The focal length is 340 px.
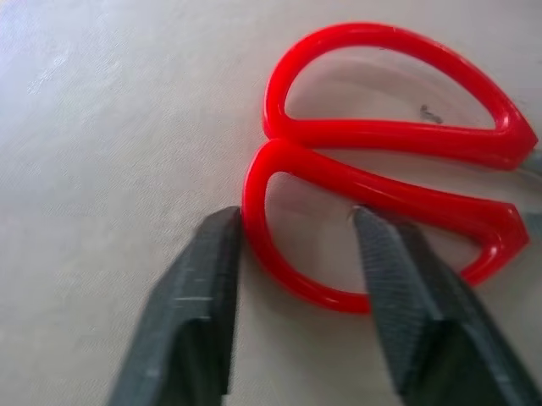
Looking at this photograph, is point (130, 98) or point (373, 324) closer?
point (373, 324)

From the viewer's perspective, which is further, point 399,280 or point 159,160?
point 159,160

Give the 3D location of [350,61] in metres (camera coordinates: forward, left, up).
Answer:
(0.123, -0.029, 0.053)

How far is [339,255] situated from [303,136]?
0.04m

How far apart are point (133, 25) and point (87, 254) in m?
0.09

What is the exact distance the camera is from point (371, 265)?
88 millimetres

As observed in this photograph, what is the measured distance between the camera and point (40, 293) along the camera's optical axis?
0.296ft

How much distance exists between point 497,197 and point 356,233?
0.05 metres

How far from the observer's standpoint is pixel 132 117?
0.11m

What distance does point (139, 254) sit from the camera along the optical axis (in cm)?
9.5

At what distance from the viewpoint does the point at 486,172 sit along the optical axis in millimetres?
115

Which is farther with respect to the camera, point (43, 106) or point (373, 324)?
point (43, 106)

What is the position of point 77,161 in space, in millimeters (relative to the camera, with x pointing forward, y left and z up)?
(103, 60, 14)

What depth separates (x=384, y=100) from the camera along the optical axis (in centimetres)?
12.2

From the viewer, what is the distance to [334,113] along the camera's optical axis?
4.58 inches

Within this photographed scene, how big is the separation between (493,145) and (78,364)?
0.460 ft

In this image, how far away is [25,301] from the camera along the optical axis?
89mm

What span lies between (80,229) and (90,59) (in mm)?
63

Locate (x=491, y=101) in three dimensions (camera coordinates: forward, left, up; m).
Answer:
(0.116, -0.077, 0.036)

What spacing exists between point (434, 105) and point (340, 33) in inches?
1.72

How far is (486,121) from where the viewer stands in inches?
4.70
